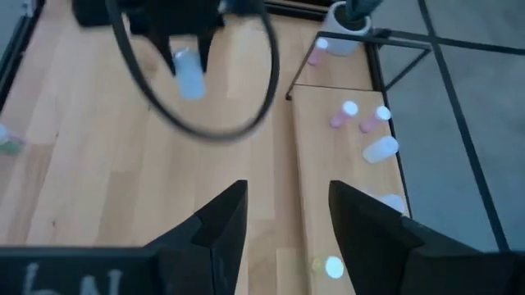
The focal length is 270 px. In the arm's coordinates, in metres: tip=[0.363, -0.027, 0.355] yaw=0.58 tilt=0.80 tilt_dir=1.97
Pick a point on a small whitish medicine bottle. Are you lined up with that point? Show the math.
Small whitish medicine bottle: at (326, 265)
Going straight down, the gripper lands at: (226, 245)
Gap right in the image ≈ 0.126 m
Gap up in the image ≈ -0.030 m
Image right, in the arm's axes = (cos(yaw), sin(yaw)) = (cos(0.58), sin(0.58)) = (0.836, 0.548)
Image up, in the arm's axes = (-sin(yaw), cos(yaw)) = (-0.548, 0.836)
Move = gap right × image right + gap up × image up = 0.126 × (0.836, 0.548) + (-0.030) × (-0.548, 0.836) = (0.122, 0.044) m
Goal = tip + move = (0.363, -0.027) + (0.122, 0.044) = (0.485, 0.017) m
Length of the move = √(0.122² + 0.044²) = 0.130 m
Lined up (within 0.02 m)? 0.130 ≥ 0.02, so no
